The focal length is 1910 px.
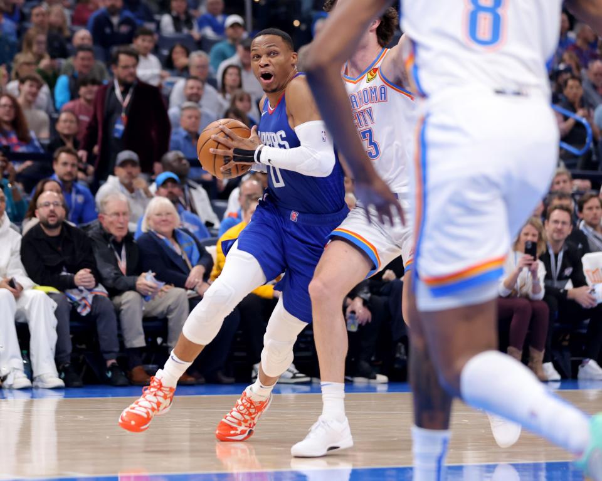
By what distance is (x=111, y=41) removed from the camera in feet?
87.4

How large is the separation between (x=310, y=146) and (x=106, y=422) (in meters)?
2.51

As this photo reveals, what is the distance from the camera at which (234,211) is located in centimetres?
1850

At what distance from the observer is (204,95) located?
23390mm

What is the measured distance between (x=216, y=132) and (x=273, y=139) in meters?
0.42

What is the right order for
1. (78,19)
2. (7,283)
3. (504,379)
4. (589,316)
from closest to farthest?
(504,379), (7,283), (589,316), (78,19)

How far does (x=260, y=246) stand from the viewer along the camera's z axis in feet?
29.9

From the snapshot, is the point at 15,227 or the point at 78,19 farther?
the point at 78,19

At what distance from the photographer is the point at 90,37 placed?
2476 cm

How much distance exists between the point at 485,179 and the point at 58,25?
22.2 meters

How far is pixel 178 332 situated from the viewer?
1643 cm

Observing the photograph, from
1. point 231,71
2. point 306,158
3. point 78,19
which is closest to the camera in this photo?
point 306,158

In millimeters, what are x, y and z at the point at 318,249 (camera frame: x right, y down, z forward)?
(85, 43, 9384)

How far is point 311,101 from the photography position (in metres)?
9.14

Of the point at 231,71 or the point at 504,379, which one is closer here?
the point at 504,379

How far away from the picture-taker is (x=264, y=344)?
9.42 m

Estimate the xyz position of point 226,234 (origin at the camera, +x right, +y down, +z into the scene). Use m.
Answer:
(-0.64, -0.05, 16.32)

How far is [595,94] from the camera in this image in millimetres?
27996

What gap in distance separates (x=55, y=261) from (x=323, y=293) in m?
8.03

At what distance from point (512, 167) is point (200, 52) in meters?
20.5

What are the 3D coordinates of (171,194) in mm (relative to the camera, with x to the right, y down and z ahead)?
(-1266, -447, 18628)

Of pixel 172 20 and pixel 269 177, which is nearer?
pixel 269 177

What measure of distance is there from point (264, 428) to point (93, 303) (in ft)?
19.1
